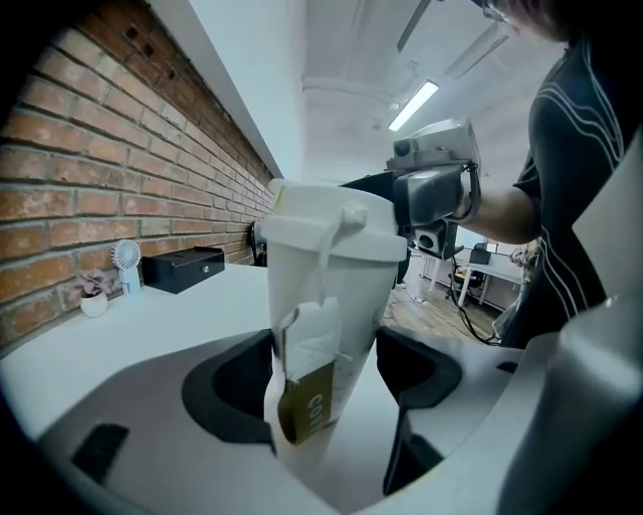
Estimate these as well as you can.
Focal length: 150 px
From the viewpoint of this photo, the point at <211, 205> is 566 millimeters away.
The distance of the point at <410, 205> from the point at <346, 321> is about 66 millimeters.
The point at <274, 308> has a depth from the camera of 92 millimeters.
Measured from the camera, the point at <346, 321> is 77 millimeters away.
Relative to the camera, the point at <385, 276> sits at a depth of 77 millimeters.
